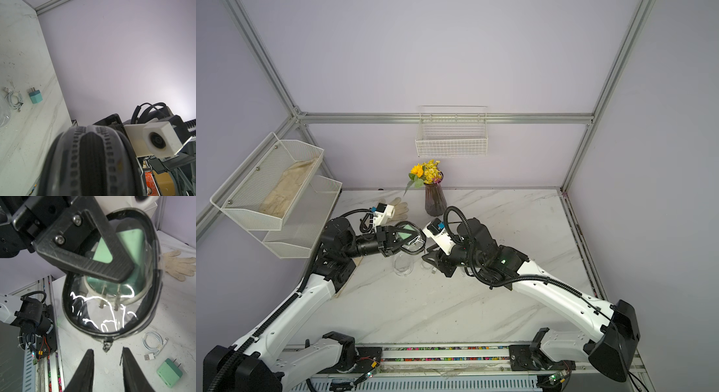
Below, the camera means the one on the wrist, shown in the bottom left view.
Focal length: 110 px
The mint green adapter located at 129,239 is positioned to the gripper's right.
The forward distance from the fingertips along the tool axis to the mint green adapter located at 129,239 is 2.8cm.
